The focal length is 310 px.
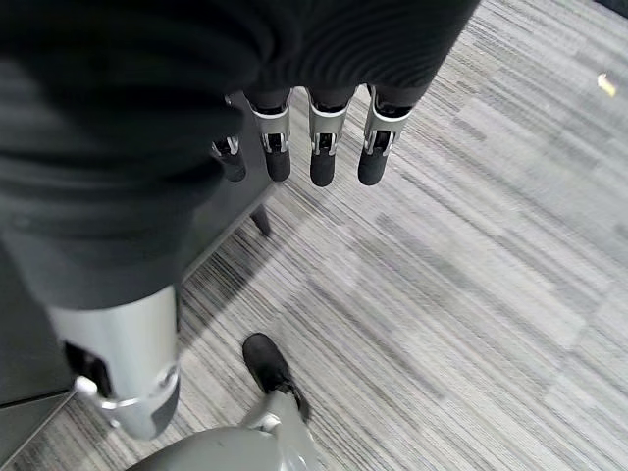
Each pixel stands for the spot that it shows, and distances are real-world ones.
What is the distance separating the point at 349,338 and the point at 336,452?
0.19 meters

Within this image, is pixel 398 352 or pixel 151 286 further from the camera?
pixel 398 352

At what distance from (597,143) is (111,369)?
3.235 ft

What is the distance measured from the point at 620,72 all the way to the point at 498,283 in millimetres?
672

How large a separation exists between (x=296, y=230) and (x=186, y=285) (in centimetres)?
26.1

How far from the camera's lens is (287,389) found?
1.746 feet

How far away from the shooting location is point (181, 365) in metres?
0.61

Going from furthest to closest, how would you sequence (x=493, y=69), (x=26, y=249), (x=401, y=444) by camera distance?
(x=493, y=69) > (x=401, y=444) > (x=26, y=249)

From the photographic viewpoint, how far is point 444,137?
0.72 metres

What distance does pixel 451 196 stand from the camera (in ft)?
2.21

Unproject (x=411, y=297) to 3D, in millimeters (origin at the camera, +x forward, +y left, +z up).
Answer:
(611, -221, -94)

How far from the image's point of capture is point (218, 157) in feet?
0.37

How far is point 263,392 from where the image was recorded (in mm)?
575

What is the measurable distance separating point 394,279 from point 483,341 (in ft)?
0.63

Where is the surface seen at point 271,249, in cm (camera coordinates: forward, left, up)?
(66.4, 6.0, 0.1)

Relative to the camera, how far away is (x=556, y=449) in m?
0.52

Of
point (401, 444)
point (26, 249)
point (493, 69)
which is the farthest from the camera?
point (493, 69)

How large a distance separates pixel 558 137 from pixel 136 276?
0.93 meters

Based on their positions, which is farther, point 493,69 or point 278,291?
point 493,69

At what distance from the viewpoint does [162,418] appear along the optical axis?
0.10m

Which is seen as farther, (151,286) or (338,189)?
(338,189)

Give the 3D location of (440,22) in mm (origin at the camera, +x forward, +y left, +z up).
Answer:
(63, -28, 46)

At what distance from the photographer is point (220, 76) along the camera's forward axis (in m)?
0.06
